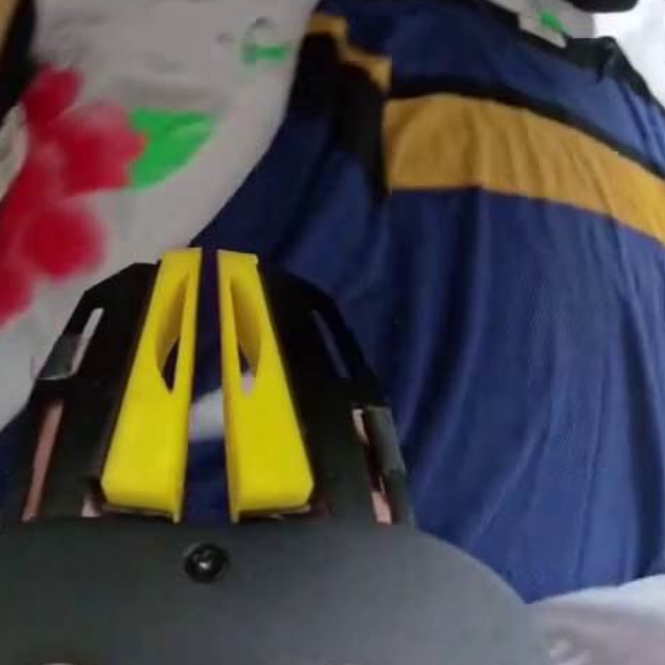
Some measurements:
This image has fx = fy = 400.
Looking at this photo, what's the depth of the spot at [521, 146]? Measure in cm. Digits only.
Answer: 29.1
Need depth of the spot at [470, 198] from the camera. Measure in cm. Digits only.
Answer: 26.6
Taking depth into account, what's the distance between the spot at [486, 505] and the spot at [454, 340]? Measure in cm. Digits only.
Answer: 11.4
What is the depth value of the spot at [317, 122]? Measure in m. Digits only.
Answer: 0.227
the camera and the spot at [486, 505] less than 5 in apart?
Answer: no
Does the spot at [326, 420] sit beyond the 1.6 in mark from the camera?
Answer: yes
